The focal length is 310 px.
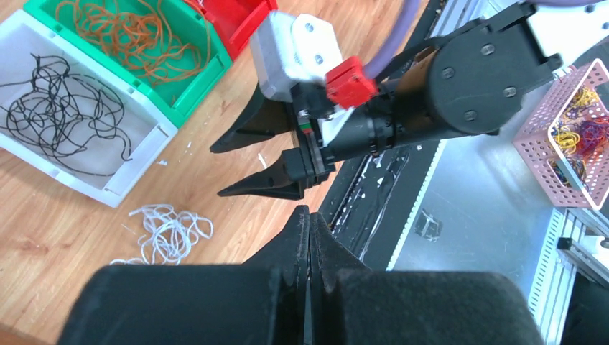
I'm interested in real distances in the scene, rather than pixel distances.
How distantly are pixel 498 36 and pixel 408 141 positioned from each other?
0.089m

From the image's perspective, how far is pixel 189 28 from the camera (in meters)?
0.390

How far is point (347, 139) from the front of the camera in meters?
0.234

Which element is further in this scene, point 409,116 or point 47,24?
point 47,24

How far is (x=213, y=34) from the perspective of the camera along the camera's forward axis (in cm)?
38.6

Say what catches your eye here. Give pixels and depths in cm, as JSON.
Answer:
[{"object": "pink basket", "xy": [553, 115], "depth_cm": 62.7}]

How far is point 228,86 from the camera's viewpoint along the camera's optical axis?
18.03 inches

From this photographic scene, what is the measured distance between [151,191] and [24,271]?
15.5 cm

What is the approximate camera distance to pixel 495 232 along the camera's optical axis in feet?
2.048

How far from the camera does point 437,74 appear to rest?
6.63 inches

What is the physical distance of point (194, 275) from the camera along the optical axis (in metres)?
0.034

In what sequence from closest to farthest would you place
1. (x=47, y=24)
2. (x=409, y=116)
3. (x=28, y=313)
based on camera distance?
(x=409, y=116) < (x=47, y=24) < (x=28, y=313)

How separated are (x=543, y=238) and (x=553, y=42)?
2.200 feet

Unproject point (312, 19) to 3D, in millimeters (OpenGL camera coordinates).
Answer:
(1, 83, -165)

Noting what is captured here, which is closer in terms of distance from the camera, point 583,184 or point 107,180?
point 107,180

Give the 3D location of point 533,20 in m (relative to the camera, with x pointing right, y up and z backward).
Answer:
(0.123, 0.086, -0.169)

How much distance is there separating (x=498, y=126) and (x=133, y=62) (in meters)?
0.426

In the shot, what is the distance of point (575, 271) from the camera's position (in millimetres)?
711
